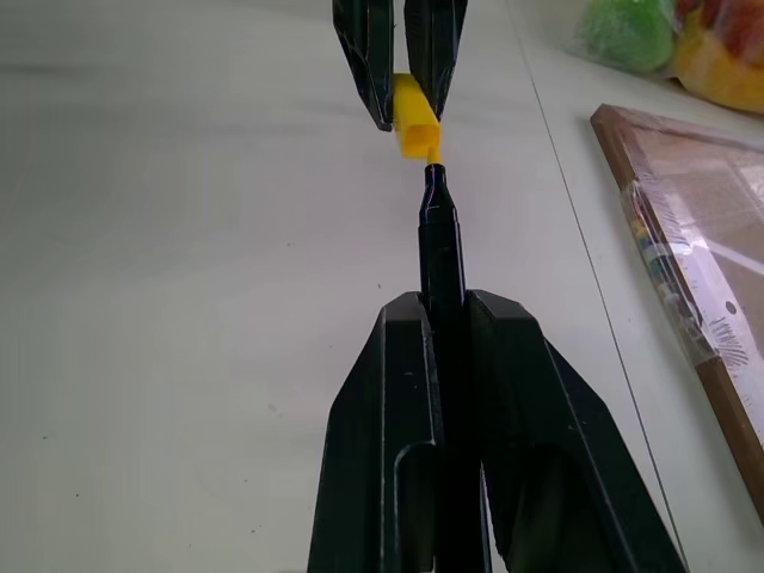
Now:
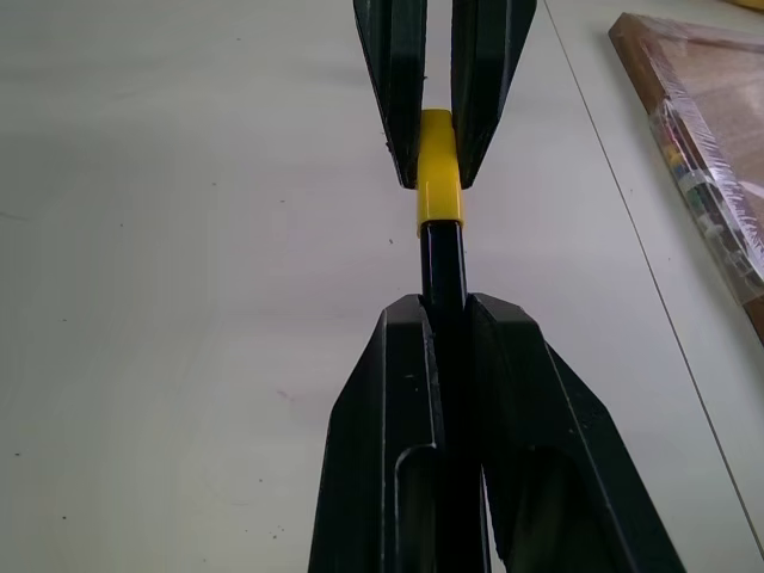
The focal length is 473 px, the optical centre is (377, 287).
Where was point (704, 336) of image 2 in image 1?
[657, 393]
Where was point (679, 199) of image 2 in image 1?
[644, 269]
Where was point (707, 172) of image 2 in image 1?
[667, 246]
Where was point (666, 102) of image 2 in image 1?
[635, 182]
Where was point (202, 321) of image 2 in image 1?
[209, 342]
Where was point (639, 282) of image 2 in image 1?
[600, 340]
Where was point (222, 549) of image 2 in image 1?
[207, 540]
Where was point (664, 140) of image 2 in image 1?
[632, 216]
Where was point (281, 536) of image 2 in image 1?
[259, 534]
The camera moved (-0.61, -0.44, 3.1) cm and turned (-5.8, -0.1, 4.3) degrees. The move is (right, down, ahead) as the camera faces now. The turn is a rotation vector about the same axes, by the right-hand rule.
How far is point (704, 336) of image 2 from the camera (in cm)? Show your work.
Match in image 1: (657, 393)
Lens distortion: small
Without the rotation = (657, 393) rotated by (5.8, 0.1, -4.3) degrees = (659, 323)
Parallax in x = 659 − 704 = -45 px
Pixels from centre = 659 − 377 = 282 px
Depth = (focal length × move right − pixels from centre × move ahead) / parallax = (473 × (-0.61) − 282 × 3.1) / (-45) = (-288.53 − 874.2) / (-45) = -1162.73 / (-45) = 25.8 cm
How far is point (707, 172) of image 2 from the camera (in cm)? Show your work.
Match in image 1: (667, 246)
Lens distortion: small
Without the rotation = (667, 246) rotated by (5.8, 0.1, -4.3) degrees = (667, 175)
Parallax in x = 667 − 707 = -40 px
Pixels from centre = 667 − 377 = 290 px
Depth = (focal length × move right − pixels from centre × move ahead) / parallax = (473 × (-0.61) − 290 × 3.1) / (-40) = (-288.53 − 899) / (-40) = -1187.53 / (-40) = 29.7 cm
